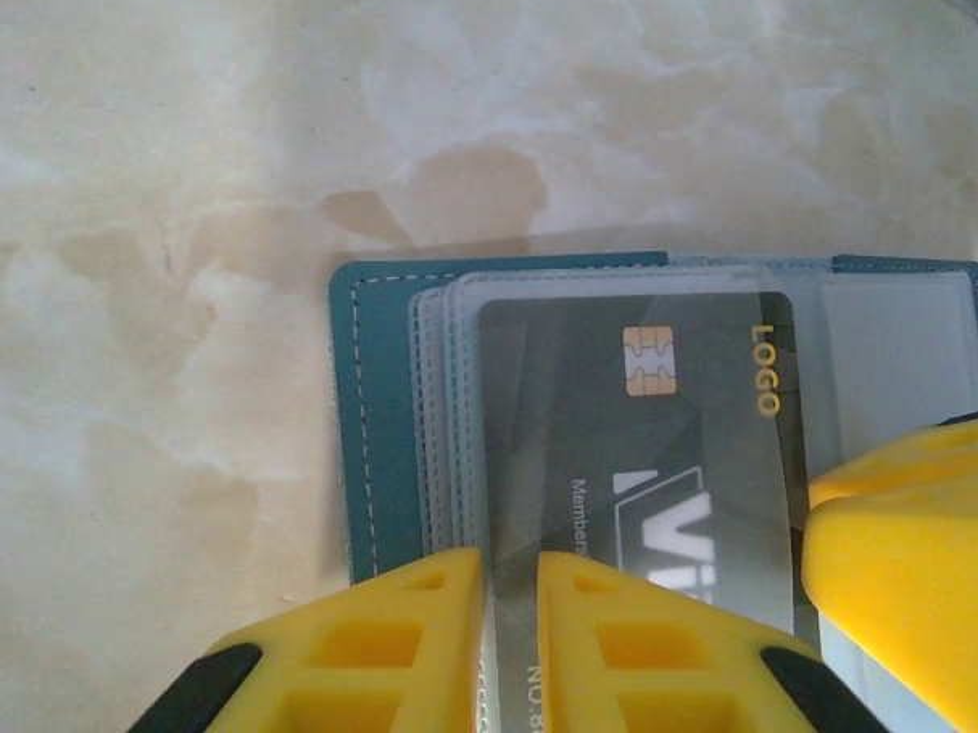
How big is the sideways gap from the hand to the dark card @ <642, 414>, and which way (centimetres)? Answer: Right: 2.1 cm
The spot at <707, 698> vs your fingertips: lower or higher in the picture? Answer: Lower
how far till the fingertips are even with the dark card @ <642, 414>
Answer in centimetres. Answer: 1.9 cm
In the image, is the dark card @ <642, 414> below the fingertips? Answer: No
